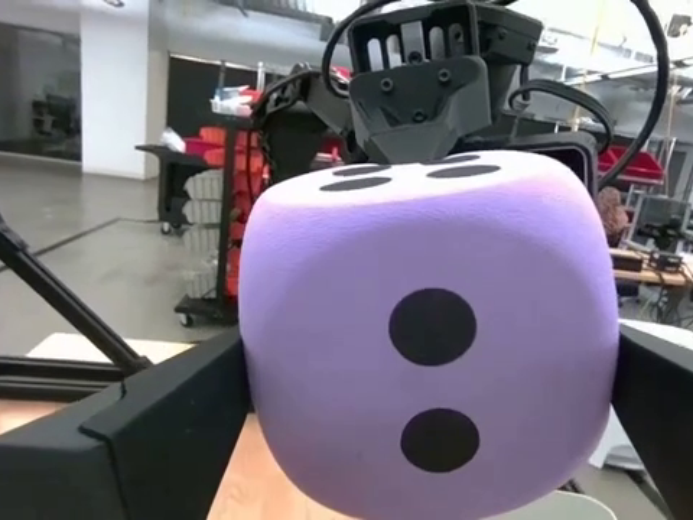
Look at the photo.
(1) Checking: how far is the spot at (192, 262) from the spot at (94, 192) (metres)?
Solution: 2.97m
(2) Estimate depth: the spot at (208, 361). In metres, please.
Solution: 0.09m
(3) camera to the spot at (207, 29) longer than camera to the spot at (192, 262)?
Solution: yes
